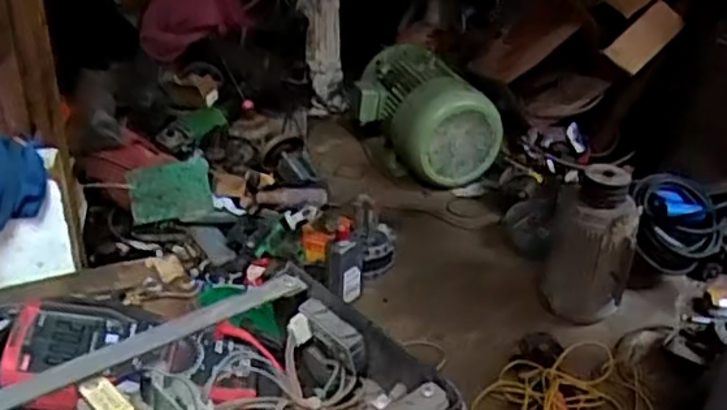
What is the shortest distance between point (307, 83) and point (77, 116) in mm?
467

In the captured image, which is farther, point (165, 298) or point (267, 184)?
point (267, 184)

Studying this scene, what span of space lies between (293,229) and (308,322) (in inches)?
47.61

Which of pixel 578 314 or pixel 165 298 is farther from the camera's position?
pixel 578 314

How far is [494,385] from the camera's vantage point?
59.45 inches

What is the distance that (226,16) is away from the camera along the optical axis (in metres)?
1.515

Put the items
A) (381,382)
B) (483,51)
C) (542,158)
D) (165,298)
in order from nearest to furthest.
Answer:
1. (381,382)
2. (165,298)
3. (483,51)
4. (542,158)

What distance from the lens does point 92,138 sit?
1.513 meters

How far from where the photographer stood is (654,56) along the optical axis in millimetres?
1407

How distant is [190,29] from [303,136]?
37.6 centimetres

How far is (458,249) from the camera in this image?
1.729 m

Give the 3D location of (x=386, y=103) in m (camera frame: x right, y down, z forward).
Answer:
(0.052, -0.213, 1.653)

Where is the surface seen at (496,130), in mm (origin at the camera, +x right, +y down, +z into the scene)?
(290, -161, 1676)

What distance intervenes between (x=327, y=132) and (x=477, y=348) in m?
0.600

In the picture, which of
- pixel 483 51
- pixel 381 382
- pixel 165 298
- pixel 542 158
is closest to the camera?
pixel 381 382

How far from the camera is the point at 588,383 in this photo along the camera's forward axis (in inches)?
59.17

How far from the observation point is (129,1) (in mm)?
1585

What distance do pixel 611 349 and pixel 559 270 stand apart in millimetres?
204

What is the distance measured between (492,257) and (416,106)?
0.393m

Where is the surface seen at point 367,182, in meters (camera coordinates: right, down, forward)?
(0.012, -0.050, 1.810)

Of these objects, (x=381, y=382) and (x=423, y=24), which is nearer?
(x=381, y=382)

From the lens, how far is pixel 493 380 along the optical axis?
1.565 metres

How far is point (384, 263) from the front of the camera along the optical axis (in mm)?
1646
